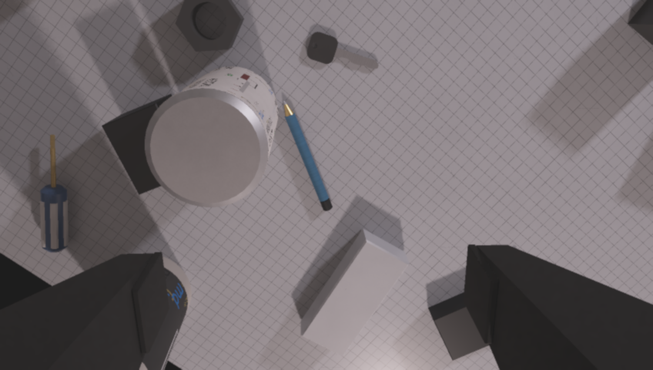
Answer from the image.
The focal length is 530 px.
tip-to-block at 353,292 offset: 0.03 meters right, 0.16 meters down, 0.26 meters forward.
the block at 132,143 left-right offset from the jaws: 0.12 meters left.
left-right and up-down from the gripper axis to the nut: 0.07 meters left, 0.04 meters up.
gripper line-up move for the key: 0.01 meters right, 0.03 meters up.
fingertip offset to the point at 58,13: 0.18 meters left, 0.06 meters up, 0.28 meters forward.
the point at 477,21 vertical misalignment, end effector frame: 0.05 meters up.
